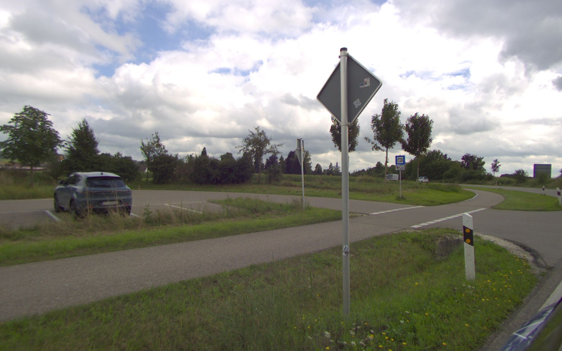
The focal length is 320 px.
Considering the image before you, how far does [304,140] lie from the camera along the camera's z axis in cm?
1486

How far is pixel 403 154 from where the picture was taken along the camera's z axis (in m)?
21.3

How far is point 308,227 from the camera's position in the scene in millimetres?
10107

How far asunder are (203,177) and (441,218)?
71.9 ft

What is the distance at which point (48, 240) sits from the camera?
24.4ft

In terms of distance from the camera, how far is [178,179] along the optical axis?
101 ft

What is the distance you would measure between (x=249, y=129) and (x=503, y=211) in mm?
20407

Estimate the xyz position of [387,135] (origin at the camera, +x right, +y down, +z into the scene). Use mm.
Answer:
(8088, -2964, 24691)

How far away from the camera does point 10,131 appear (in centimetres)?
1830

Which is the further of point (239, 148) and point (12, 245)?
point (239, 148)

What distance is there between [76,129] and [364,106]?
3413cm

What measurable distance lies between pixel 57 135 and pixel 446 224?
76.7 ft

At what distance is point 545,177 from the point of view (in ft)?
214

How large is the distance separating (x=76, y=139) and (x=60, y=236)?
25.9 meters

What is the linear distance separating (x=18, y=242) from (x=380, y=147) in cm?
2348

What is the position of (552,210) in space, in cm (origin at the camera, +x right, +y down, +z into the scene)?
(1355, 168, 1650)

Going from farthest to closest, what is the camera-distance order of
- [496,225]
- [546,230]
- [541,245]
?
[496,225], [546,230], [541,245]

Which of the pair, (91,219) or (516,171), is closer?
(91,219)

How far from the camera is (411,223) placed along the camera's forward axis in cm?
1113

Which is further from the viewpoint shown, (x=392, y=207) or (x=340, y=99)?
(x=392, y=207)

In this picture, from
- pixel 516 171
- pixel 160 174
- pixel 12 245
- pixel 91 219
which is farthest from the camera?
pixel 516 171

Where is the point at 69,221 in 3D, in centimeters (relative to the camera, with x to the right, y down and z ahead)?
(-626, 130, 917)

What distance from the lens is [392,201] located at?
2043cm
